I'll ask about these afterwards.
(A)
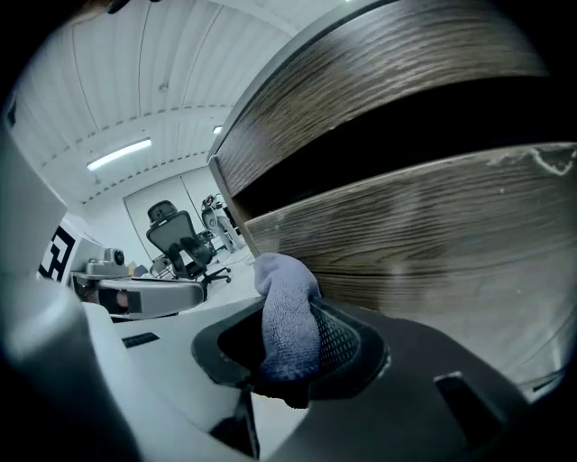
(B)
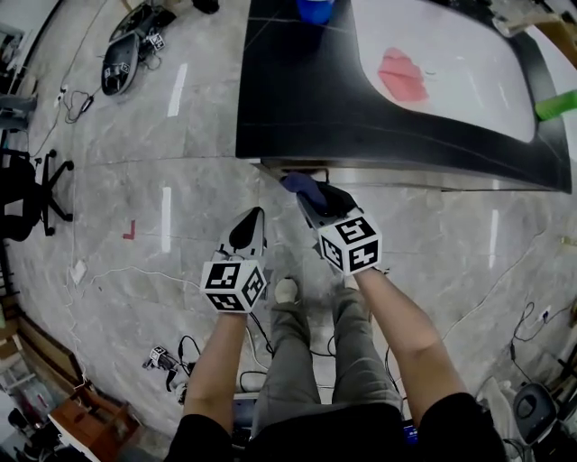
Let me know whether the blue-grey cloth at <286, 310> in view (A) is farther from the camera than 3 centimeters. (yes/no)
yes
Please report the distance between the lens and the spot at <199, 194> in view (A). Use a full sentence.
The spot at <199, 194> in view (A) has a depth from the camera of 352.0 centimeters.
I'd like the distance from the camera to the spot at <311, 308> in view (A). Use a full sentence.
The picture puts the spot at <311, 308> in view (A) at a depth of 8.2 centimeters.
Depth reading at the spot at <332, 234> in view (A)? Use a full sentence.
The camera is separated from the spot at <332, 234> in view (A) by 8.7 centimeters.
